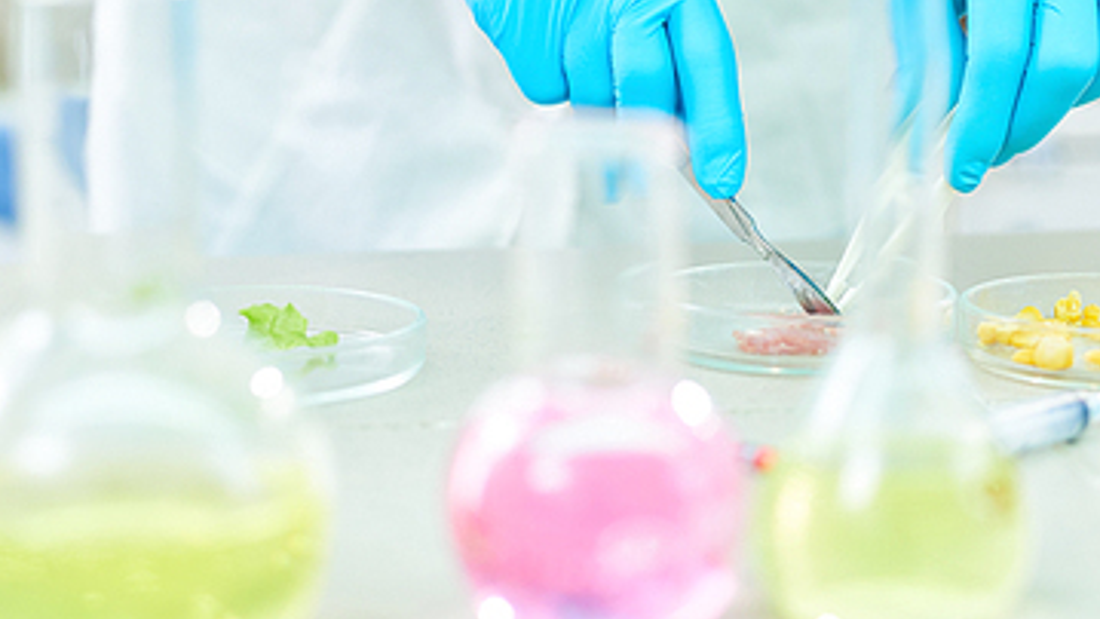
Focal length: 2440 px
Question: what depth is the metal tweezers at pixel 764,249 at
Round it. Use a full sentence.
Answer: Seen from the camera, the metal tweezers at pixel 764,249 lies at a depth of 89 cm.

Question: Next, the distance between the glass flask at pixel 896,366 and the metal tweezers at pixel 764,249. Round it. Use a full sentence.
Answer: A straight line from the glass flask at pixel 896,366 to the metal tweezers at pixel 764,249 would be 27 cm long.

